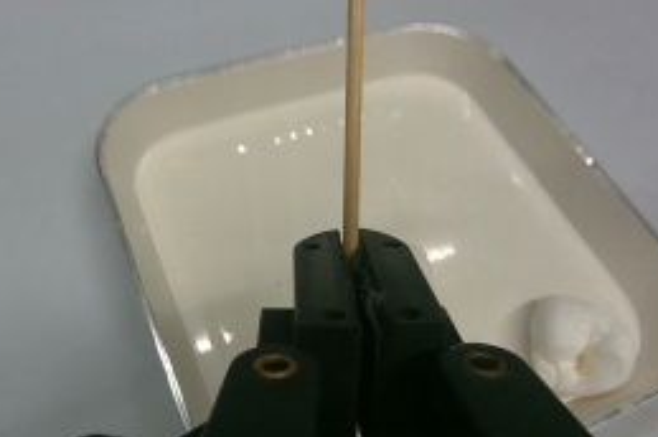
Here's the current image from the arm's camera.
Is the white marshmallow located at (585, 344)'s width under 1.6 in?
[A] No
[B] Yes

[B] Yes

